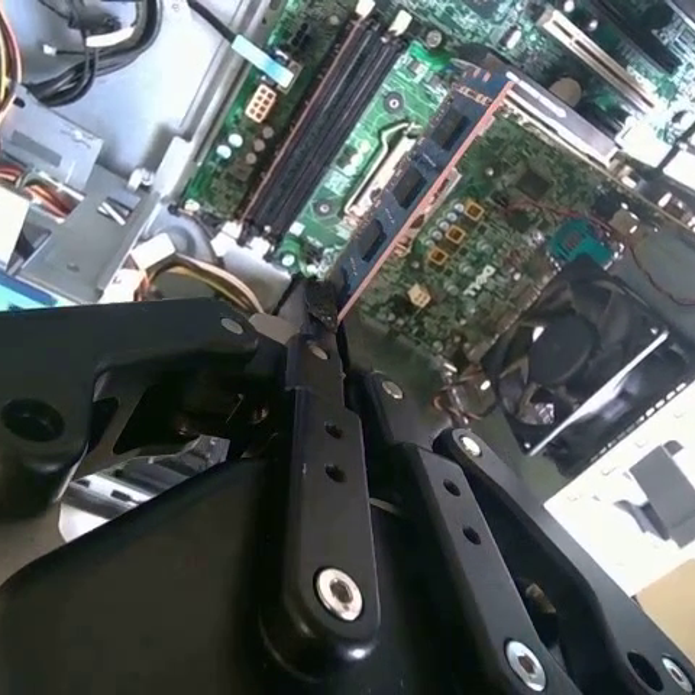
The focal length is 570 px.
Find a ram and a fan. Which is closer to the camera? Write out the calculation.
Ram: at (417, 177), depth ≈ 14.9 cm
Fan: at (576, 349), depth ≈ 30.6 cm
Compare the depths: 14.9 < 30.6
Closer to the camera: ram
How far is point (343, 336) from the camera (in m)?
0.138
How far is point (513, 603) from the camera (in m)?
0.072
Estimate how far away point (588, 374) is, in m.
0.292
